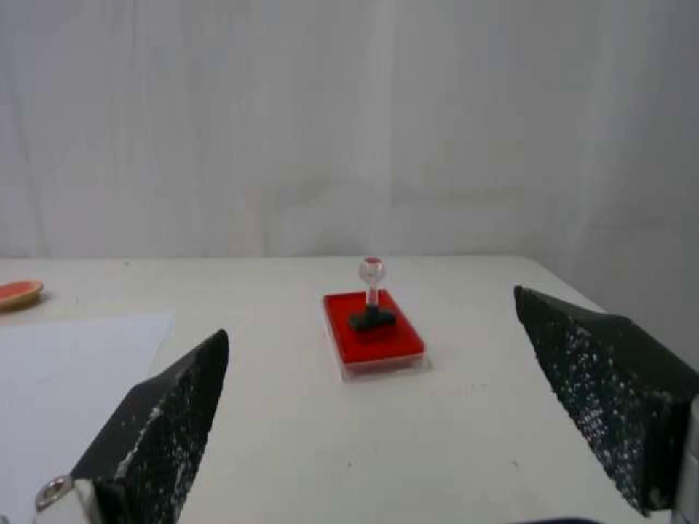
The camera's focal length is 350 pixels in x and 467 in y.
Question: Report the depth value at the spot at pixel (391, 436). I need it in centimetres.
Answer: 28.5 centimetres.

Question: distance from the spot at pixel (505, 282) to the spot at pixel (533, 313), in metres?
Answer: 0.472 metres.

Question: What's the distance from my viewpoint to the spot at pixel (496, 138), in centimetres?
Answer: 59.9 centimetres.

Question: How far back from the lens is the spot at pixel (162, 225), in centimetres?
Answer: 60.7 centimetres.

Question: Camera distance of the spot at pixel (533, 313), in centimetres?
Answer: 11.2 centimetres.

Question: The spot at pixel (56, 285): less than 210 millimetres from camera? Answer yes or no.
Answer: No.

